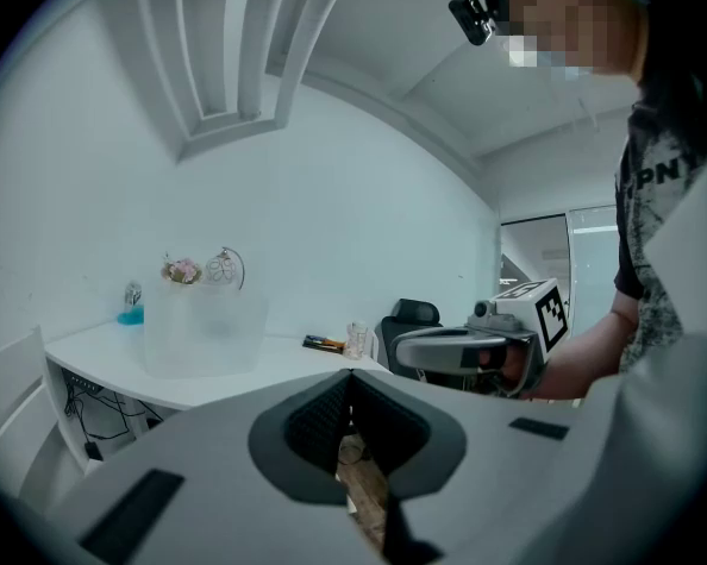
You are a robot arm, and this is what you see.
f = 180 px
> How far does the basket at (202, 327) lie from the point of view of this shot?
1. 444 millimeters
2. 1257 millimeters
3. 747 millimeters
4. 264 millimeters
1. 444 millimeters
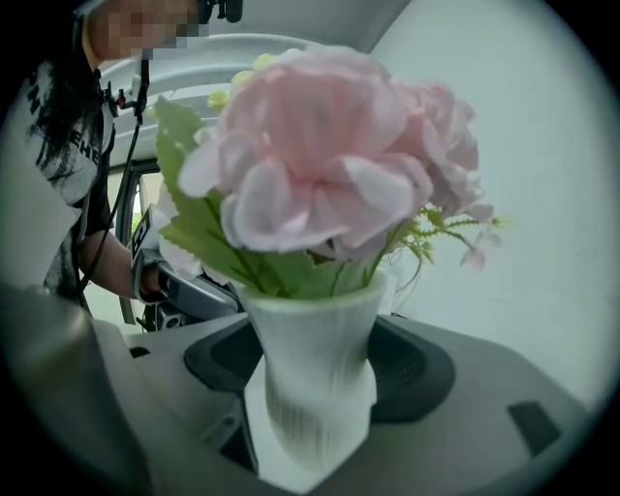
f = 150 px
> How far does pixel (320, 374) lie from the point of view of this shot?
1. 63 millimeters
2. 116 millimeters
1. 63 millimeters
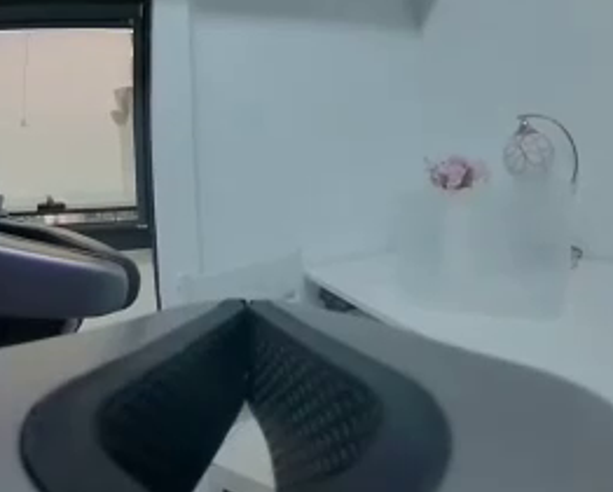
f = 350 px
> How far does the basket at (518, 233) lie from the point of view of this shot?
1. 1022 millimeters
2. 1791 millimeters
1. 1022 millimeters
